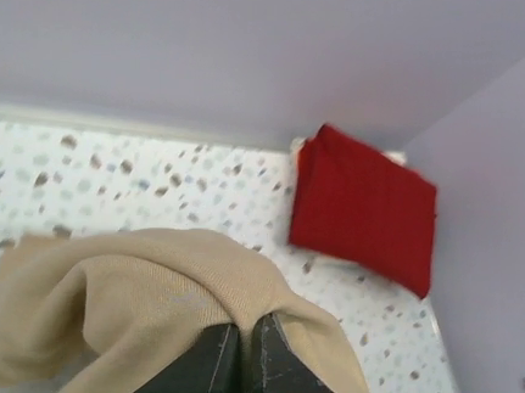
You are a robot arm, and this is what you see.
The separation between the fingertips and the tan cloth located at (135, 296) measures 35 mm.
